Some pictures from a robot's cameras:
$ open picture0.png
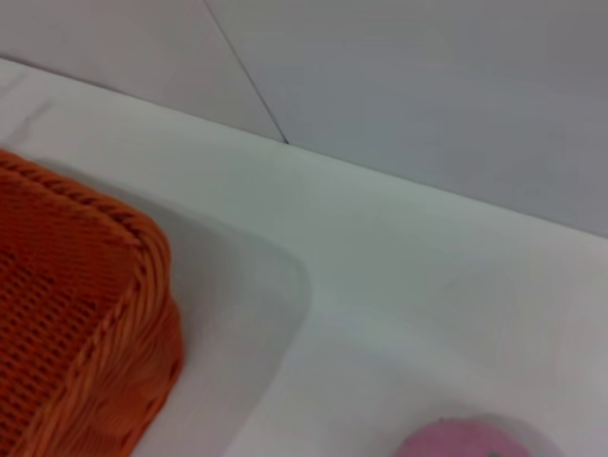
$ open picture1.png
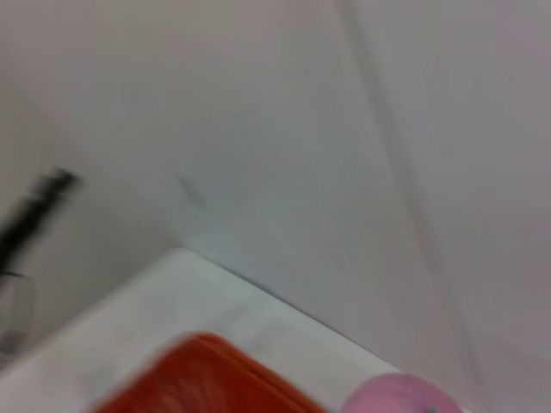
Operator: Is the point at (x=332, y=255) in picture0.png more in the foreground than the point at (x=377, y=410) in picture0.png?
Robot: no
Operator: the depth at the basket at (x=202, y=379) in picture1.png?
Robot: The basket at (x=202, y=379) in picture1.png sits about 605 mm away.
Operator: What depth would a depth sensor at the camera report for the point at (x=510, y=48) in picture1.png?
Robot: I'd estimate 245 mm.
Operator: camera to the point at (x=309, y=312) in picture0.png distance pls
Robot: Somewhere near 424 mm.
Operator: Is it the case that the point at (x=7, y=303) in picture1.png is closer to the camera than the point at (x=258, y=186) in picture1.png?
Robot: no
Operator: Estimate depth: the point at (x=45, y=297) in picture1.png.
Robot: About 1127 mm from the camera.
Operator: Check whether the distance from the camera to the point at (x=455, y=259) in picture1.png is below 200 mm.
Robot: no
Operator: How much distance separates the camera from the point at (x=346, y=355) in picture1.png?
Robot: It's roughly 595 mm from the lens.
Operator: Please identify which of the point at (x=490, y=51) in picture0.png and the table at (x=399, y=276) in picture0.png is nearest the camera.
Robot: Going with the point at (x=490, y=51) in picture0.png.
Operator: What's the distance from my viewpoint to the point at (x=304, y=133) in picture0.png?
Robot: 474 mm, roughly.
